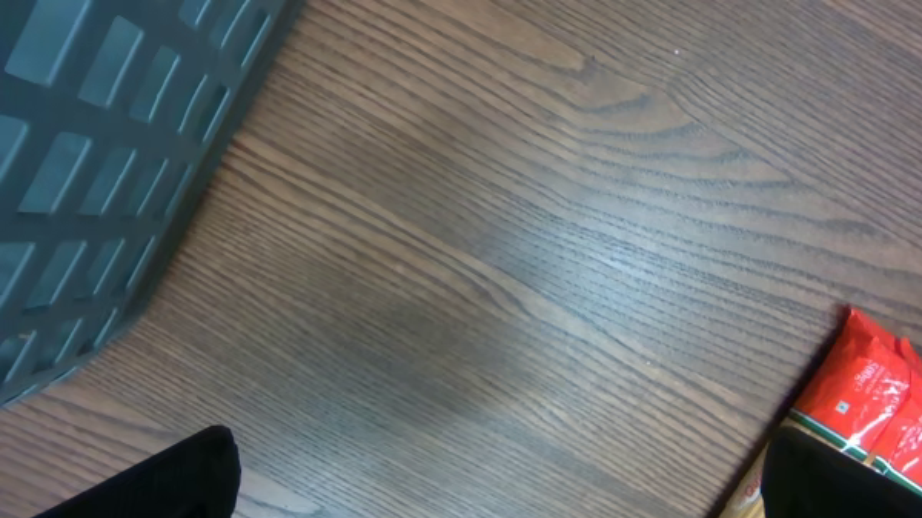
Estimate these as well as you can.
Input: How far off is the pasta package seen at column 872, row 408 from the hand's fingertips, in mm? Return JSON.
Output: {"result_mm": 249}
